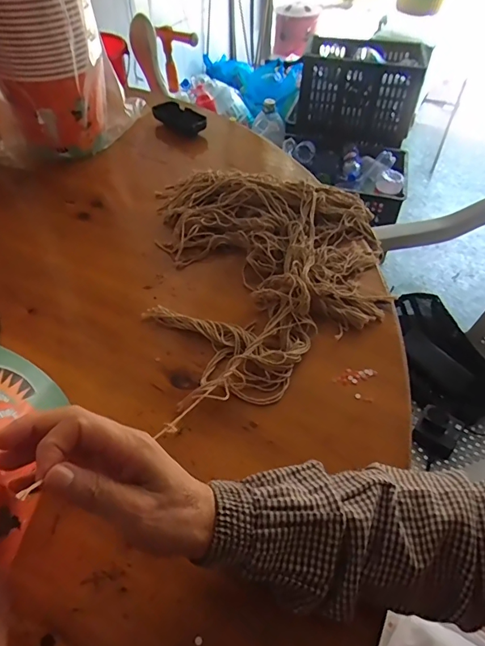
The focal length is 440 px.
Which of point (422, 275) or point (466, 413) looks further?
point (422, 275)

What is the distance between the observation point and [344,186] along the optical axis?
1545 millimetres

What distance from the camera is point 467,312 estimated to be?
61.23 inches

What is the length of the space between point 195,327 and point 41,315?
0.181 metres

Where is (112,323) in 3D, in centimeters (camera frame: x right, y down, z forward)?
(-14.6, 0.1, 49.5)

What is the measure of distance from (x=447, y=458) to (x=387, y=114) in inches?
51.18

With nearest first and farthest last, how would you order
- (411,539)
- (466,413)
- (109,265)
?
(411,539), (109,265), (466,413)

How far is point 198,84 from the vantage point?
1.993 m

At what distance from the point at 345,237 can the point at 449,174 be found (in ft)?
6.270

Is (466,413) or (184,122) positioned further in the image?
(466,413)

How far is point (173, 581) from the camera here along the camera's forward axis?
0.329 m

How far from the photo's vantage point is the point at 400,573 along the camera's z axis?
0.283 metres

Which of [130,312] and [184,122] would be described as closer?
[130,312]

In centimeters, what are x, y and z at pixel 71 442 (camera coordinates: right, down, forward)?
(-9.7, 6.8, 24.9)

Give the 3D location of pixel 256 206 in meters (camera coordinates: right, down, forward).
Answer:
(0.019, -0.158, 0.594)

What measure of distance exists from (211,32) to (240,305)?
2.425 m

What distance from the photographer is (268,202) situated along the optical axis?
23.31 inches

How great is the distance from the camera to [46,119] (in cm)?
64.2

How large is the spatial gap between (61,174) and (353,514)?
2.192ft

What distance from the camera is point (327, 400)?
1.418 feet

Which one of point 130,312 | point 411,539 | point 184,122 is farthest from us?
point 184,122

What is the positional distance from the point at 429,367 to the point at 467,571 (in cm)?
65.8

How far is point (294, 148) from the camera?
159.1 cm
